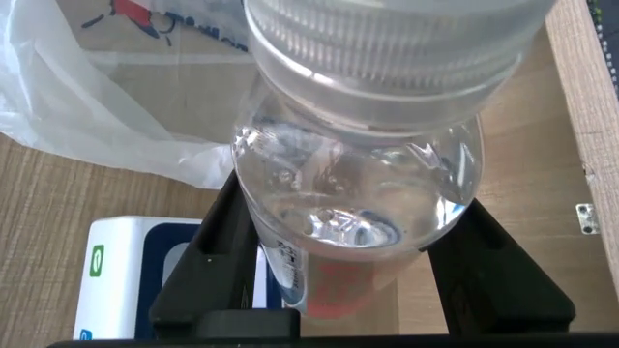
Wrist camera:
What's the z-distance of point [172, 153] from the camera? [inches] Just the number. 7
What's the z-distance of point [121, 271] from the camera? [inches] Just the number. 6
What's the z-distance of point [87, 170] from the camera? [inches] Just the number. 8
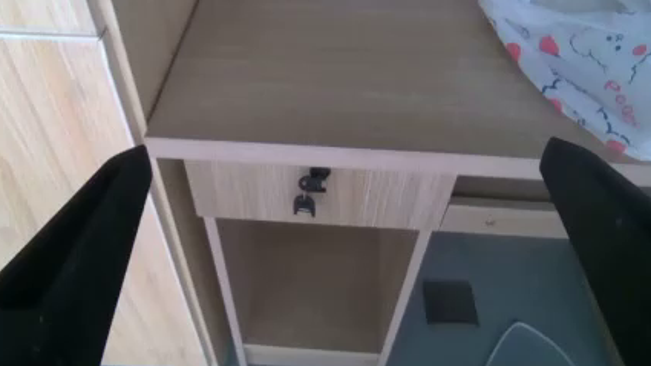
What's the z-distance of point [604, 112] from the camera? [inches] Just the number. 20
What's the z-distance of point [135, 57] from the camera? [inches] Just the number. 18
What's the z-distance of point [143, 253] from the camera? [inches] Just the number. 25
